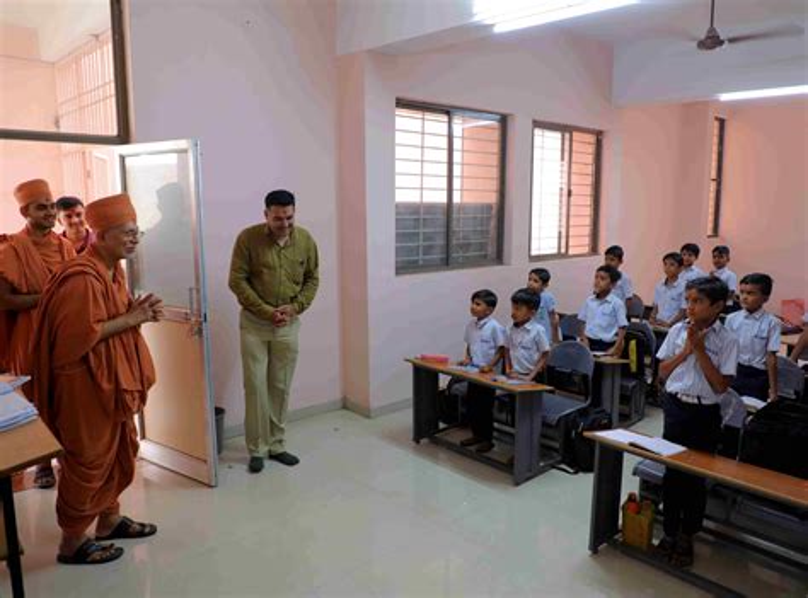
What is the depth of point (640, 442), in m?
2.594
